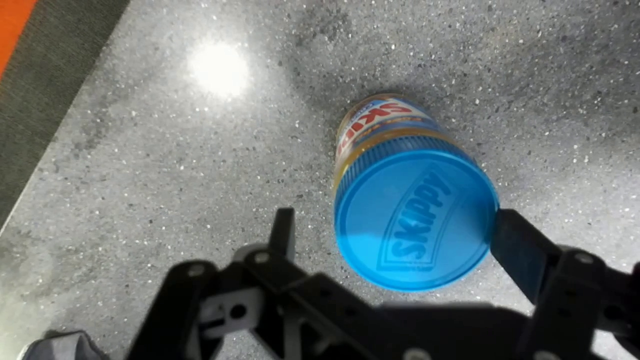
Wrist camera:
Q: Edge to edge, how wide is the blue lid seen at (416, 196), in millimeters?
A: 69 millimeters.
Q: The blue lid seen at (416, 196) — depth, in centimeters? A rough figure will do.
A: 15 centimeters.
